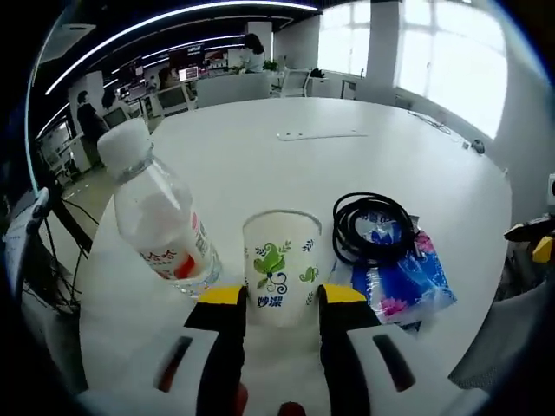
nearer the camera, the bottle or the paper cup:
the bottle
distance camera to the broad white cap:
6 centimeters
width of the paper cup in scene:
5 centimeters
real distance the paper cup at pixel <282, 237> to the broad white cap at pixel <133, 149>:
10 centimeters
